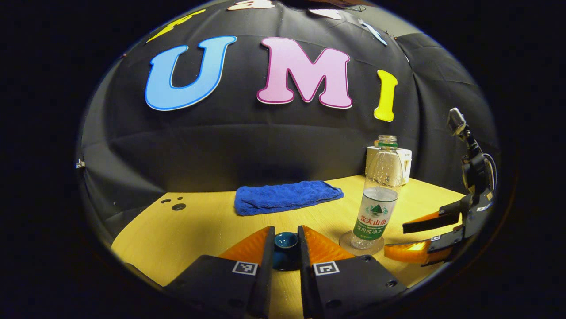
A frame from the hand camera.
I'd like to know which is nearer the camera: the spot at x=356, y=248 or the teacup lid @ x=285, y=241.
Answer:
the teacup lid @ x=285, y=241
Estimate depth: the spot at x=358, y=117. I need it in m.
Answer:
about 0.466 meters
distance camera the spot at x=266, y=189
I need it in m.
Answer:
about 0.457 meters
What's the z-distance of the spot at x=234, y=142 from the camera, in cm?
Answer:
about 40.5 centimeters
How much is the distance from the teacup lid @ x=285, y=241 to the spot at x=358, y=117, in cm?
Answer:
about 53.5 centimeters
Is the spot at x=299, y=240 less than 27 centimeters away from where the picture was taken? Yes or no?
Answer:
yes
